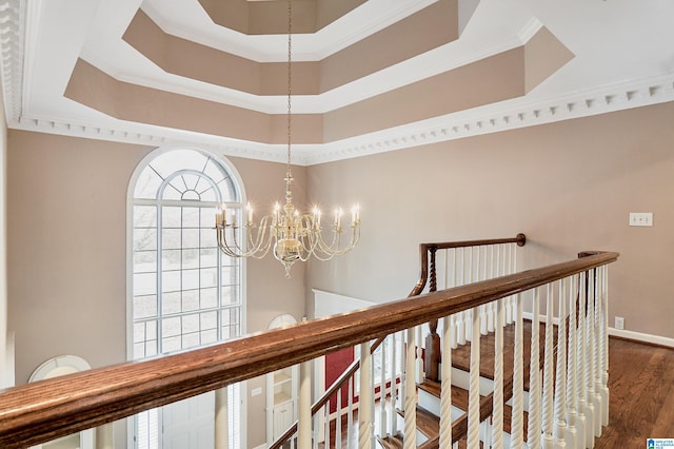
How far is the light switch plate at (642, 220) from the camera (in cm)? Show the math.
Opposite edges: (628, 219), (653, 219)
True size ≈ 21.9 cm
Size in pixels = 653 - 628 = 25 px
Focal length ≈ 340 px
Depth = focal length * true size / size in pixels = 340 * 21.9 / 25 = 297.8 cm
